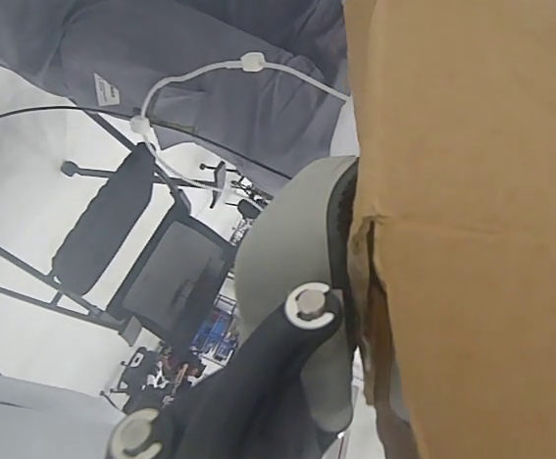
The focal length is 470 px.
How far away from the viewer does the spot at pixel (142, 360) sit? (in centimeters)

approx. 429 cm

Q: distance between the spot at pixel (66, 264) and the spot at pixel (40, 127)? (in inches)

approx. 23 in

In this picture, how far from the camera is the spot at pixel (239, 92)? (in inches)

approx. 28 in

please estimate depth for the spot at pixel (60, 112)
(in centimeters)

approx. 188 cm

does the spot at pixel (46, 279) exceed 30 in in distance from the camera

yes

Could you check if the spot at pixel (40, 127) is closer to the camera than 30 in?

no

